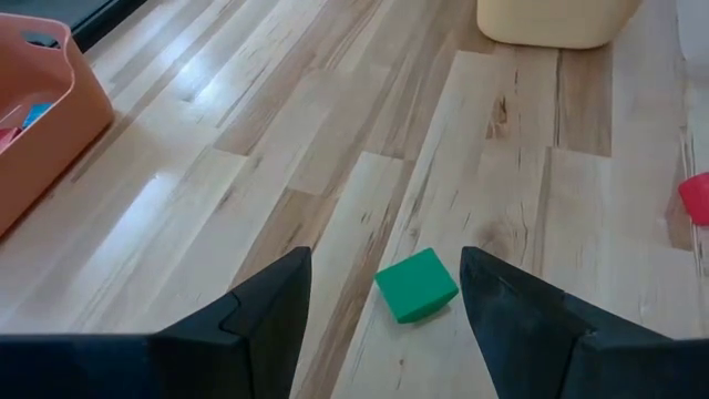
will need to grip the small green block at (x=417, y=284), how wide is it
Use centimetres.
=> about 4 cm
What depth does the camera see the orange bin at (x=45, y=73) at in centimetres?
=> about 34 cm
